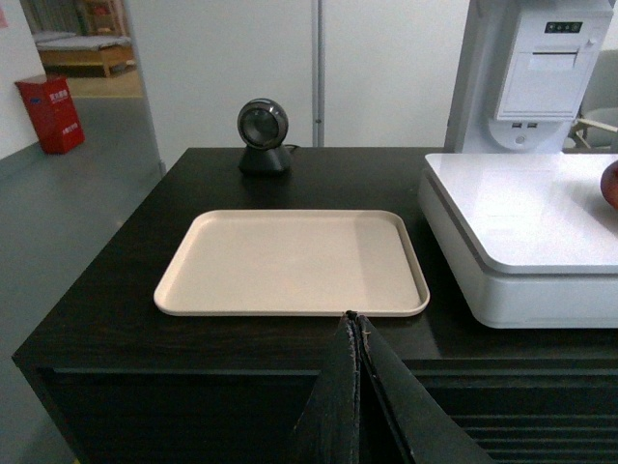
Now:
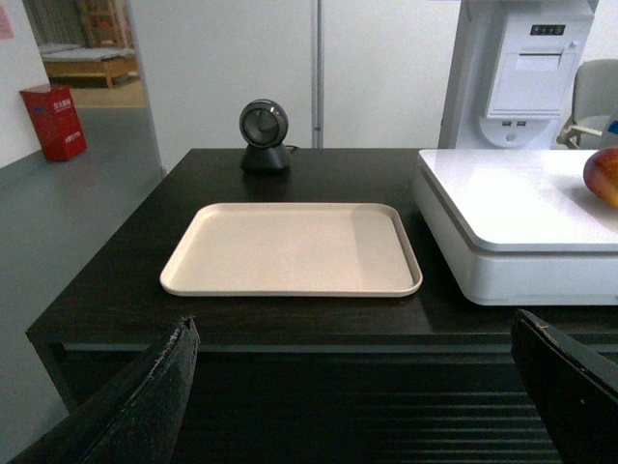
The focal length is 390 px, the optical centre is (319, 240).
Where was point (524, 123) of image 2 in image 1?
[535, 124]
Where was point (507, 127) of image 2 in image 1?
[517, 128]
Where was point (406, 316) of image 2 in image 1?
[412, 339]
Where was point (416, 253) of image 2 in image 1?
[422, 267]
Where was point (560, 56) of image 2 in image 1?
[576, 55]
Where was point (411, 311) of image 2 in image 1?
[418, 332]
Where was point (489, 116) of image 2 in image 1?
[498, 118]
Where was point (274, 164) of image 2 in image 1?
[274, 167]
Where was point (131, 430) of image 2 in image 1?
on the gripper
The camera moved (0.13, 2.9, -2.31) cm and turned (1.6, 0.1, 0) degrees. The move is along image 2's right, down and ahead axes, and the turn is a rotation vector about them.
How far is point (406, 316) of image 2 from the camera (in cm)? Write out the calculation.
In image 1: (412, 339)
Lens distortion: small
Without the rotation = (412, 339) rotated by (-1.6, -0.1, 0) degrees = (412, 351)
Disparity in y = 351 − 316 = 35 px
Pixels from centre = 351 − 240 = 111 px
Depth = (focal length × move down − pixels from centre × move ahead) ÷ disparity = (390 × 2.9 − 111 × (-2.31)) ÷ 35 = (1131 − (-256.41)) ÷ 35 = 1387.41 ÷ 35 = 39.6 cm
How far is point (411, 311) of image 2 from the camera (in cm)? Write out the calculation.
In image 1: (418, 332)
Lens distortion: small
Without the rotation = (418, 332) rotated by (-1.6, -0.1, 0) degrees = (418, 344)
Disparity in y = 344 − 311 = 33 px
Pixels from centre = 344 − 240 = 104 px
Depth = (focal length × move down − pixels from centre × move ahead) ÷ disparity = (390 × 2.9 − 104 × (-2.31)) ÷ 33 = (1131 − (-240.24)) ÷ 33 = 1371.24 ÷ 33 = 41.6 cm
